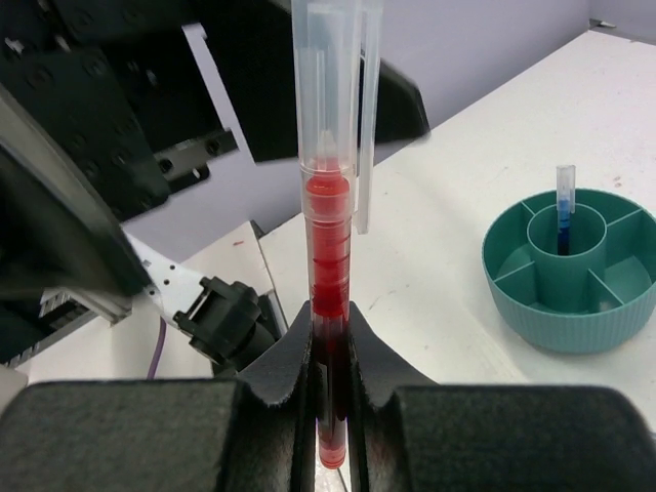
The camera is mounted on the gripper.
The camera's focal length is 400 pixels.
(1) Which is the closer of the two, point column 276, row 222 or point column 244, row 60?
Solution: Point column 244, row 60
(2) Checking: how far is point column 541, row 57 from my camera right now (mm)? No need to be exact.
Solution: 763mm
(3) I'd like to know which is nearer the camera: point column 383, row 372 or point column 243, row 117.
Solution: Point column 383, row 372
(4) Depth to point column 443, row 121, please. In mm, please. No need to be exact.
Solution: 771mm
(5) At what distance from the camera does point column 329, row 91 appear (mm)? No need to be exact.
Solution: 68mm
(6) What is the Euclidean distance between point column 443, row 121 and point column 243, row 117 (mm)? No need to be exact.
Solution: 705mm
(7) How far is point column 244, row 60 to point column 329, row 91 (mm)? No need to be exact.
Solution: 73mm
